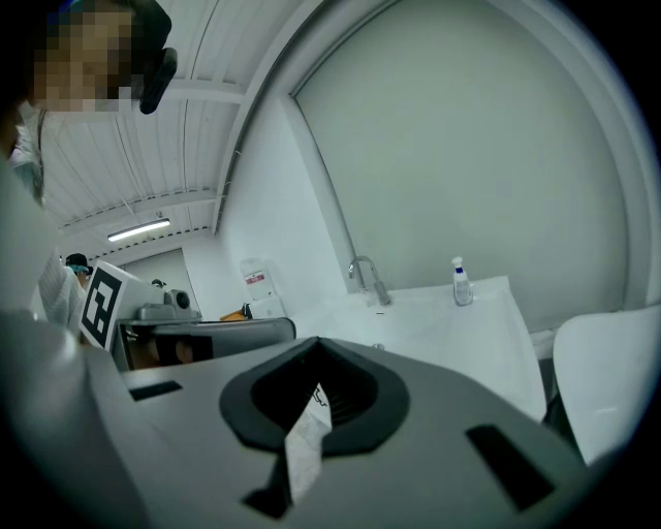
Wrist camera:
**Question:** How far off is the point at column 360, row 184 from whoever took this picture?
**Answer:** 855 millimetres.

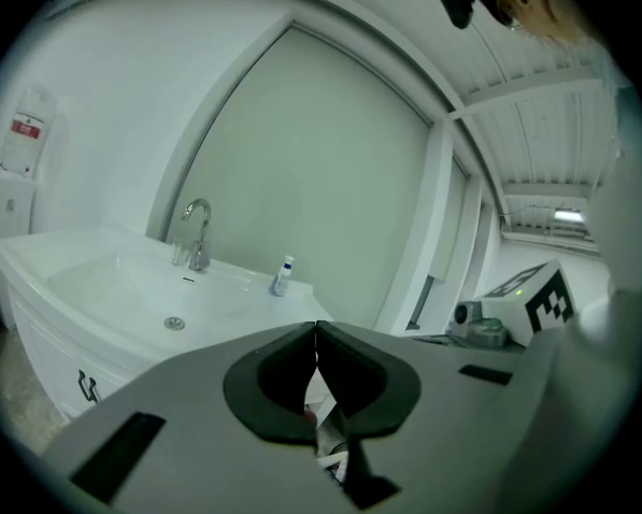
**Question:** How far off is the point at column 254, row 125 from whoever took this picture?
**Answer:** 654 millimetres.

